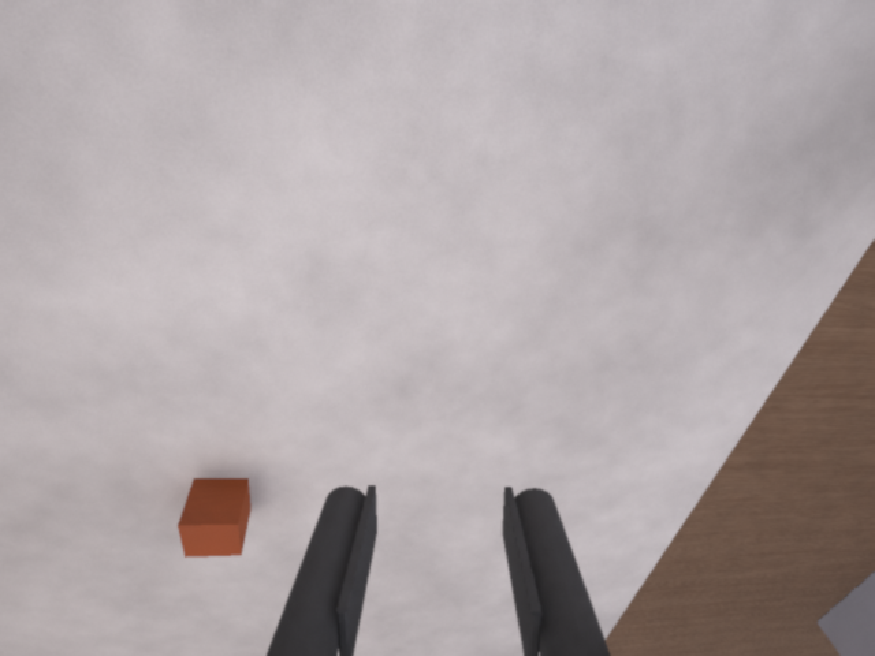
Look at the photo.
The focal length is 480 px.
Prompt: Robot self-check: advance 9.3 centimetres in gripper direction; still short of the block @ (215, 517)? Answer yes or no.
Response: Yes.

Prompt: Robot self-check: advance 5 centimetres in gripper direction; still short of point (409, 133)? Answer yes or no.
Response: Yes.

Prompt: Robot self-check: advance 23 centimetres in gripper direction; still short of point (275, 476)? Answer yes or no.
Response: No.

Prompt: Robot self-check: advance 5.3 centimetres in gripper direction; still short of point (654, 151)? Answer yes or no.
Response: Yes.

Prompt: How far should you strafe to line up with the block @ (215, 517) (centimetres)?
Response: Left: 11.6 centimetres.

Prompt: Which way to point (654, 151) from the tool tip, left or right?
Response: Right.

